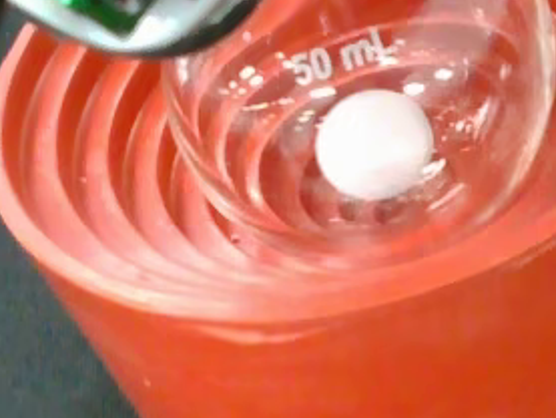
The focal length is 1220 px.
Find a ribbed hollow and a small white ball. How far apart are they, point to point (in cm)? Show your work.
Ribbed hollow: pixel (458, 334), depth ≈ 12.3 cm
Small white ball: pixel (372, 139), depth ≈ 14.2 cm
Offset across the image ≈ 2.4 cm
Depth offset = 14.2 − 12.3 = 1.9 cm
Total distance = √(offset across the image² + depth offset²) = √(2.4² + 1.9²) = 3.1 cm
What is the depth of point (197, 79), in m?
0.150
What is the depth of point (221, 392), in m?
0.135
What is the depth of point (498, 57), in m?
0.143
